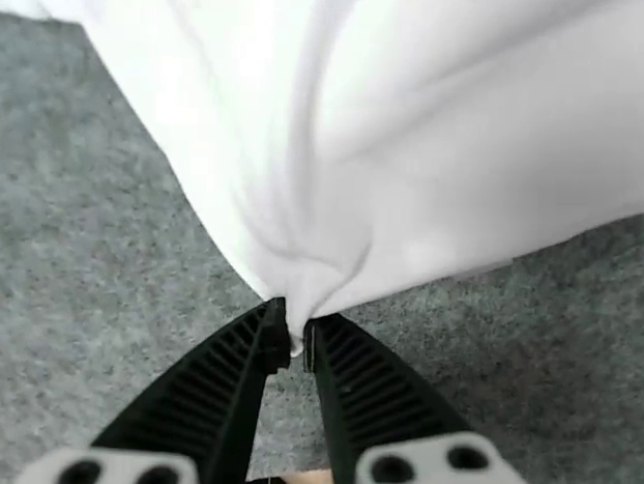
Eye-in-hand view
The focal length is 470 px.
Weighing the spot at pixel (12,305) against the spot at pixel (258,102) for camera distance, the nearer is the spot at pixel (258,102).
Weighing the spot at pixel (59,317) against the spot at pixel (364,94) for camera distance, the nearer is the spot at pixel (364,94).
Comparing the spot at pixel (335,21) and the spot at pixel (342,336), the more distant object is the spot at pixel (342,336).
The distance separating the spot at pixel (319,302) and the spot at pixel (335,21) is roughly 65 millimetres.
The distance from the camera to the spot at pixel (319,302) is 120 millimetres.
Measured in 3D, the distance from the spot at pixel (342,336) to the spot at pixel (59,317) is 79 millimetres.
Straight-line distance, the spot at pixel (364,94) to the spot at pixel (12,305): 110 millimetres.
